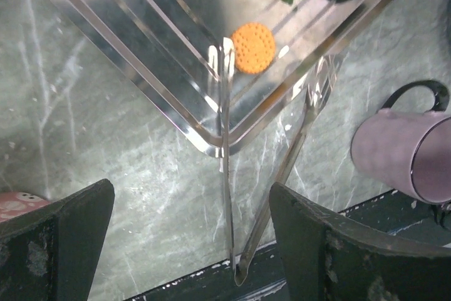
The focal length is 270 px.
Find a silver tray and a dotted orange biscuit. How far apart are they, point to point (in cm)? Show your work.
Silver tray: pixel (156, 36), depth ≈ 26.1 cm
Dotted orange biscuit: pixel (252, 37), depth ≈ 27.1 cm
Offset in the image plane ≈ 9.5 cm
Depth offset = 27.1 − 26.1 = 1.0 cm
Total distance = √(offset in the image plane² + depth offset²) = √(9.5² + 1.0²) = 9.6 cm
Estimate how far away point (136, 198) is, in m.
0.29
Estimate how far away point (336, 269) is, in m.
0.07
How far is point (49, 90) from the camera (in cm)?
25.3
